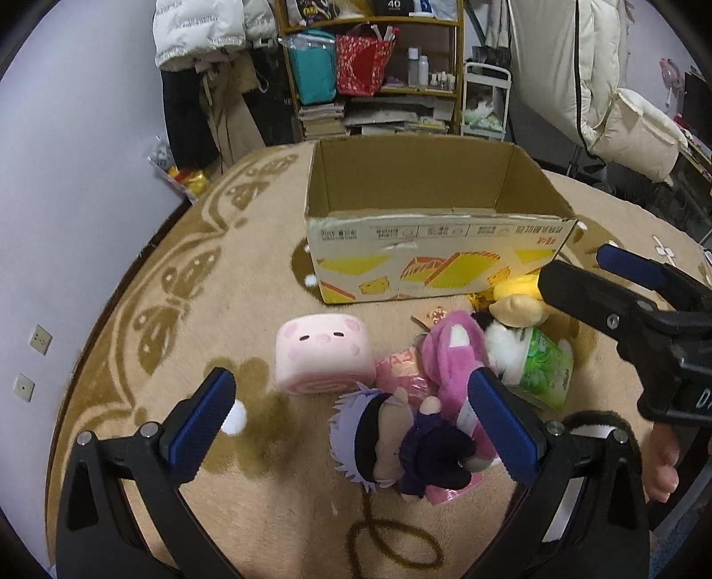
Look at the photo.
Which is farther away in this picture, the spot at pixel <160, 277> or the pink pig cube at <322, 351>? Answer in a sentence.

Of the spot at pixel <160, 277> and the pink pig cube at <322, 351>, the one with the larger depth is the spot at pixel <160, 277>.

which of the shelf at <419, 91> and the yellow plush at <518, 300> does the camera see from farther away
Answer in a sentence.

Of the shelf at <419, 91> and the yellow plush at <518, 300>, the more remote from the camera is the shelf.

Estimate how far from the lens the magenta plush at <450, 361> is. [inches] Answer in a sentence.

The magenta plush at <450, 361> lies at roughly 6.6 inches from the camera.

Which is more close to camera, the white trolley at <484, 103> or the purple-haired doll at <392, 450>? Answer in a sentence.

When the white trolley at <484, 103> and the purple-haired doll at <392, 450> are compared by distance to the camera, the closer is the purple-haired doll.

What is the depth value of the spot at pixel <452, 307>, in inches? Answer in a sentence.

The range from the camera to the spot at pixel <452, 307> is 10.7 inches.

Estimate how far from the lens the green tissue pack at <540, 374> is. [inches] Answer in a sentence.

Relative to the camera, the green tissue pack at <540, 374> sits at a depth of 7.1 inches.

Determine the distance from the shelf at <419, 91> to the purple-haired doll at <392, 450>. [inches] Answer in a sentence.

The actual distance between the shelf at <419, 91> and the purple-haired doll at <392, 450> is close to 46.2 inches.

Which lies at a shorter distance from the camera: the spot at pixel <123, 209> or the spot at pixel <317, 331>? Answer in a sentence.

The spot at pixel <123, 209> and the spot at pixel <317, 331> differ in depth, and the closer of them is the spot at pixel <317, 331>.

